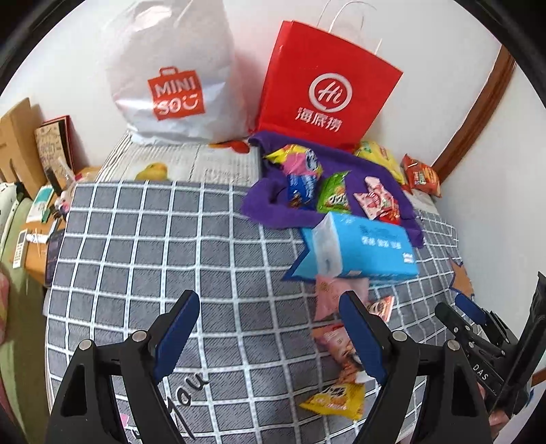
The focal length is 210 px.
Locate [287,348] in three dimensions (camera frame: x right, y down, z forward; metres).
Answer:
(0.020, 0.122, 0.209)

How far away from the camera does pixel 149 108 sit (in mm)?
262

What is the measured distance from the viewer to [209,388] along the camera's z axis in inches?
6.40

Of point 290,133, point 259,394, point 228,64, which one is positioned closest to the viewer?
point 259,394

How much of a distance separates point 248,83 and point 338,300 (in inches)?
18.01

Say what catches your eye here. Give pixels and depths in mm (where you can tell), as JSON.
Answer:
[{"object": "cluttered desk", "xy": [35, 261]}, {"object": "blue tissue box", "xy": [361, 247], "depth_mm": 243}, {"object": "purple cloth tray", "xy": [382, 178], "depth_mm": 443}]

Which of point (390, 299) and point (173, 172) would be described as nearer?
point (390, 299)

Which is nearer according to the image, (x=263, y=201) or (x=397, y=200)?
(x=263, y=201)

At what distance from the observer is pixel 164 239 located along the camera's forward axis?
24.0cm

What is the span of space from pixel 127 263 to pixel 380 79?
1.649 feet

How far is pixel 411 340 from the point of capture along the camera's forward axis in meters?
0.06

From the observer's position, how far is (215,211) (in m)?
0.28

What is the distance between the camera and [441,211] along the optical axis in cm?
60.0

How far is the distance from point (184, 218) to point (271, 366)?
0.21m

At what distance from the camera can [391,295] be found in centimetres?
28.7

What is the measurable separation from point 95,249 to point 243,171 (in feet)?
0.87

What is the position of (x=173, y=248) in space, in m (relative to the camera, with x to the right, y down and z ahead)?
(-0.116, 0.014, 0.238)

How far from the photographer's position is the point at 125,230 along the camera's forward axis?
228mm
